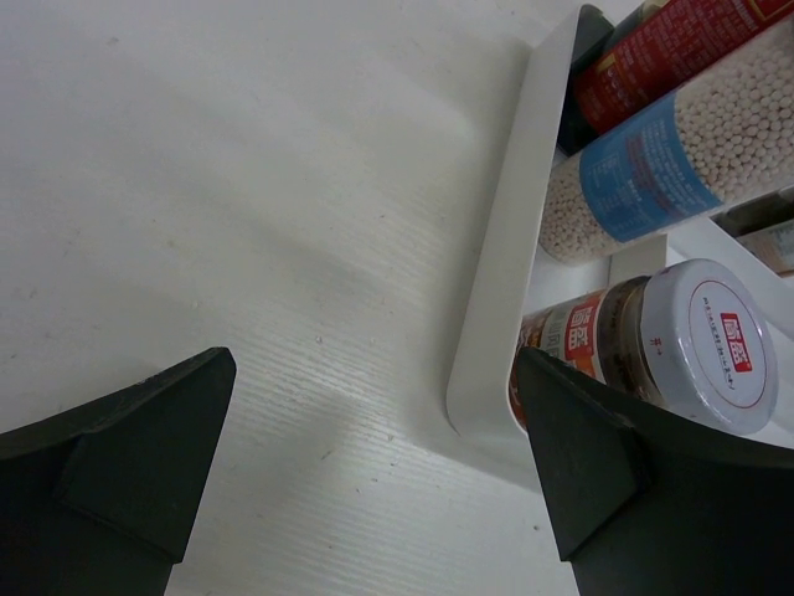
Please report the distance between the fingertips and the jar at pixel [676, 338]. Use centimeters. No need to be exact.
10 centimeters in a straight line.
